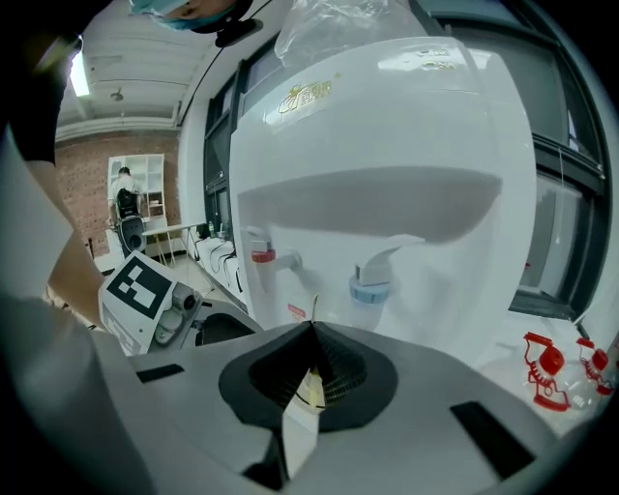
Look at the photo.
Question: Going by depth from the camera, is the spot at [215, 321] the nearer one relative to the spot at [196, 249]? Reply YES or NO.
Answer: YES

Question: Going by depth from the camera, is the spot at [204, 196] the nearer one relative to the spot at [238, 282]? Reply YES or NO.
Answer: NO

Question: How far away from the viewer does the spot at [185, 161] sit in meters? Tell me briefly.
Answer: The camera sees the spot at [185, 161] at a depth of 1.77 m.

